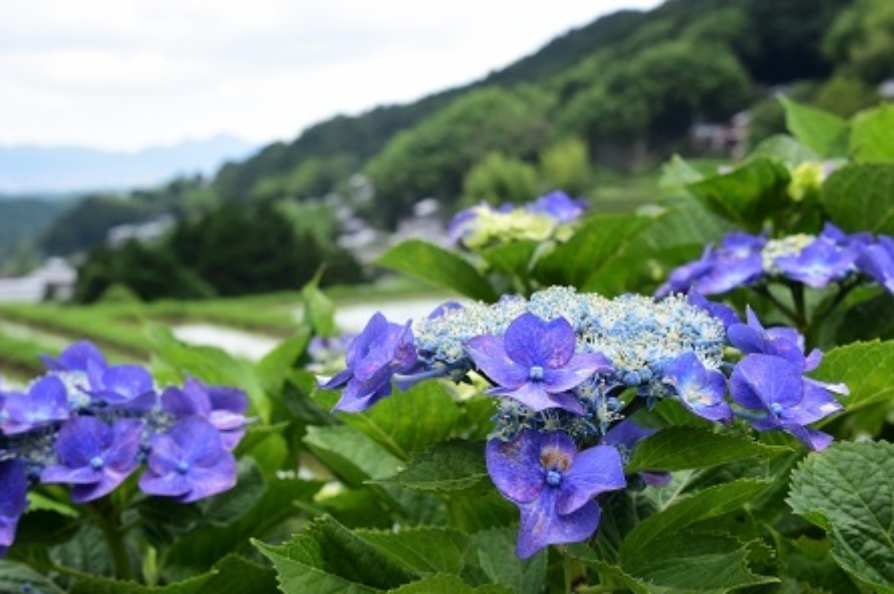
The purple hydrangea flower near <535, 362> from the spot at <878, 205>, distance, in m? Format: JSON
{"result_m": 0.141}
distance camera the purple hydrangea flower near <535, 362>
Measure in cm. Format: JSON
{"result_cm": 57.9}
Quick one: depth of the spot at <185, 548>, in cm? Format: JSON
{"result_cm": 60.5}
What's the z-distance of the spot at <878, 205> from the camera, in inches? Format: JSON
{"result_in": 24.1}
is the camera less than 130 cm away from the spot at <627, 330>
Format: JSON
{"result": true}
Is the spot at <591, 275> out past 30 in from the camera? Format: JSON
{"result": false}
